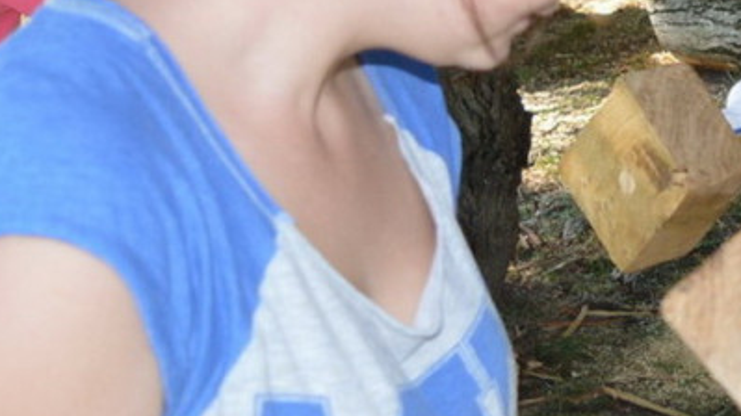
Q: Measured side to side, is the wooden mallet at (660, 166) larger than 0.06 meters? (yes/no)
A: Yes
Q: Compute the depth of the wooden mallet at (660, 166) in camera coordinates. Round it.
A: 66 inches
